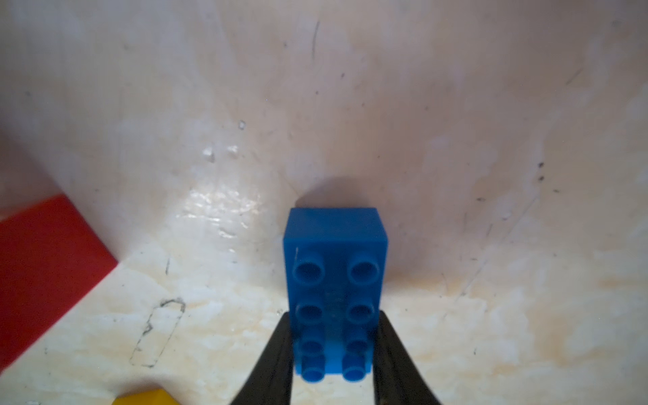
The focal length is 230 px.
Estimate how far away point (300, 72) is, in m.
0.068
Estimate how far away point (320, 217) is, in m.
0.080
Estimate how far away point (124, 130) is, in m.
0.072
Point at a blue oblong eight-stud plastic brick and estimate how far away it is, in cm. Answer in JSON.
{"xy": [334, 239], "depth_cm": 6.9}
